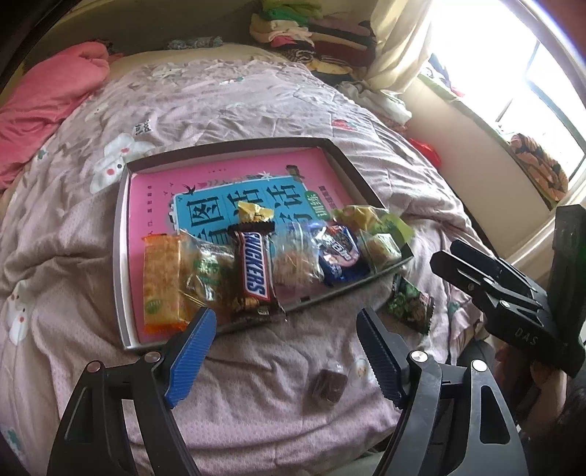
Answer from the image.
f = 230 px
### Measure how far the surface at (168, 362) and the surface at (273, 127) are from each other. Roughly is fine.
approx. 42 cm

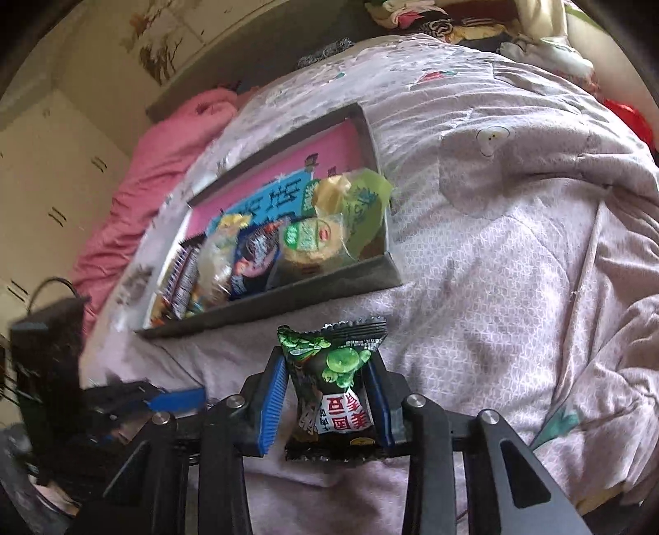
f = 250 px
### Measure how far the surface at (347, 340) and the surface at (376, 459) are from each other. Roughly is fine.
approx. 6 cm

